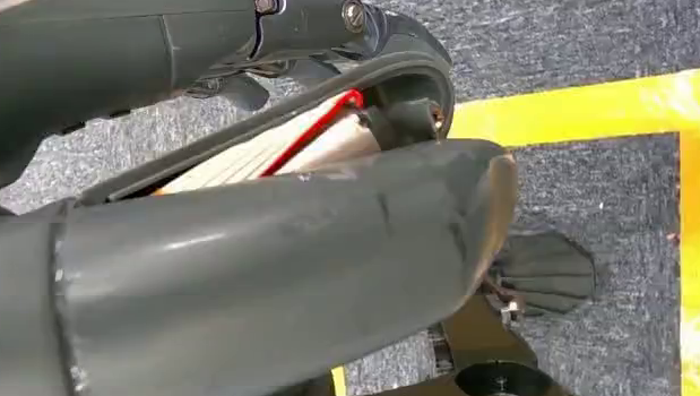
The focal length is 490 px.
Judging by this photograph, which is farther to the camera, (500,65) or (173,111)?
(173,111)

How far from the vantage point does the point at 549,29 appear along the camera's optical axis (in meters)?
0.57

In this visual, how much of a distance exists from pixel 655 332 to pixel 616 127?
0.761 feet

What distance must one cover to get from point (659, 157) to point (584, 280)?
157mm

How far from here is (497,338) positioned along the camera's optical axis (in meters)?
0.34

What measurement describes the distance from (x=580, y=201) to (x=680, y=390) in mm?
230

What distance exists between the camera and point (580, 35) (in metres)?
0.55

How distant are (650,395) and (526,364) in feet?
1.30

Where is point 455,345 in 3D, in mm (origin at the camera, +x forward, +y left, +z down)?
(330, -70, 99)

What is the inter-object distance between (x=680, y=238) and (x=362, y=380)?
1.557 ft

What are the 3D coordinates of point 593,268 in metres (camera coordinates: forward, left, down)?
(0.571, -0.279, 0.081)

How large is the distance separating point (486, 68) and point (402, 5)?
14.7 cm

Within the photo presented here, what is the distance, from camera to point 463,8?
613mm

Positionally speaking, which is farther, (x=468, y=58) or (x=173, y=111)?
(x=173, y=111)

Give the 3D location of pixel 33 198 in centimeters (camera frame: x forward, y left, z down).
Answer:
(117.7, 80.0, 0.2)

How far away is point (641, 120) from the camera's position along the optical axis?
1.756 feet

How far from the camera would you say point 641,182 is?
54.2 cm

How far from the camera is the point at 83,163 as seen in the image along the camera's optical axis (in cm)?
106.9

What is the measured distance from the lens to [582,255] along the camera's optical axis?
0.57 m

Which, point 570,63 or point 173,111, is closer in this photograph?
point 570,63

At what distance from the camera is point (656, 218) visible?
0.54 meters
